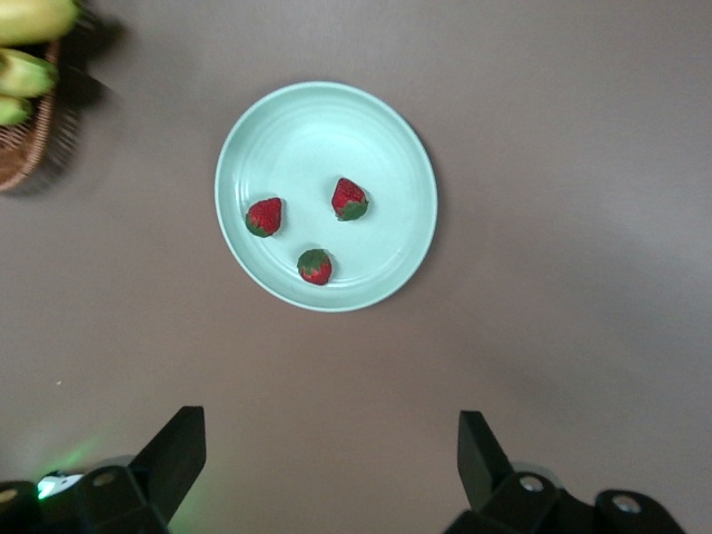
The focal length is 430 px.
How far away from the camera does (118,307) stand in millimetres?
487

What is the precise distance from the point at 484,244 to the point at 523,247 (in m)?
0.033

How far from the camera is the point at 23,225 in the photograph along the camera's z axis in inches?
18.72

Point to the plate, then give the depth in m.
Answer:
(326,196), 0.392 m

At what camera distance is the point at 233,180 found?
1.283ft

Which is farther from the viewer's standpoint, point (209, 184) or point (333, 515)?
point (333, 515)

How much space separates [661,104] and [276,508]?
0.582m

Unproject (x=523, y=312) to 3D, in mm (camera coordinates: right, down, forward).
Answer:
(150, 37, 395)

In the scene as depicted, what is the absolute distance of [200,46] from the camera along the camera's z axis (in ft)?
1.230

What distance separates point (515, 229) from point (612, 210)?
0.077 meters

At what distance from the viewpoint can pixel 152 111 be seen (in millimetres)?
403

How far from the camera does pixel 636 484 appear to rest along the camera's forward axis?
0.428 m

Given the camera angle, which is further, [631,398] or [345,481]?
[345,481]

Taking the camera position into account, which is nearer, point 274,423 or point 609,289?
point 609,289

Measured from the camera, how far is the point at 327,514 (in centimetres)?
52.5

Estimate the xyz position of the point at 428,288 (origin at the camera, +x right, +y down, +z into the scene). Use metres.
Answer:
(0.065, 0.016, 0.406)

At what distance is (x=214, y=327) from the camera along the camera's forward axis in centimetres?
46.9

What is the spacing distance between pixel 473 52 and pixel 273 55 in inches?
6.54
